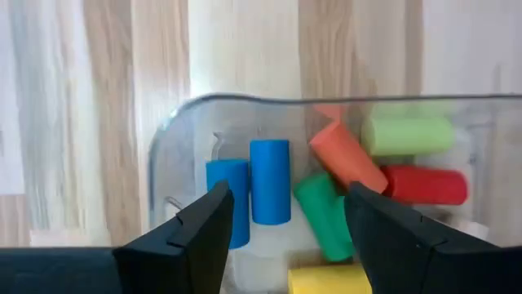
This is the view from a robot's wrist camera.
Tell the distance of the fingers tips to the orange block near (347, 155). 10.0 cm, roughly.
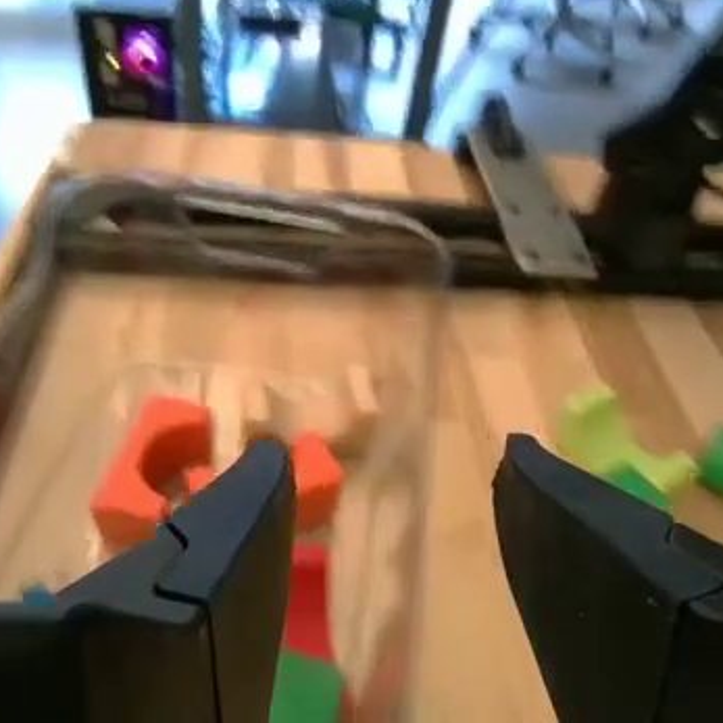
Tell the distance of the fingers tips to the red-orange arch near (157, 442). 19.1 cm, roughly.
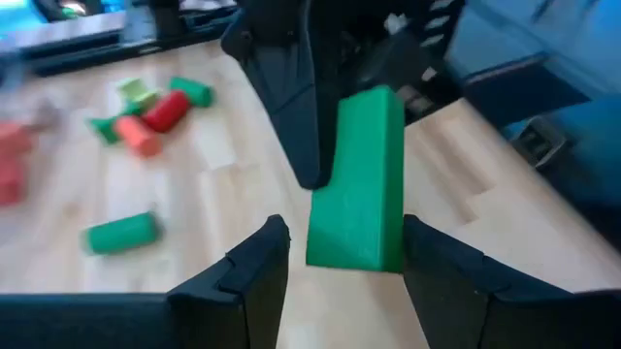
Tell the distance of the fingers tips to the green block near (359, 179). 2.0 cm, roughly.
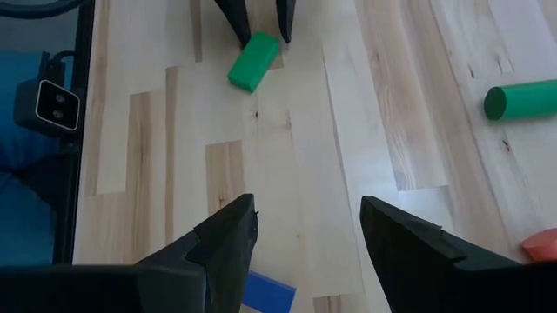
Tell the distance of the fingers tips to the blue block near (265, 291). 15.4 cm, roughly.
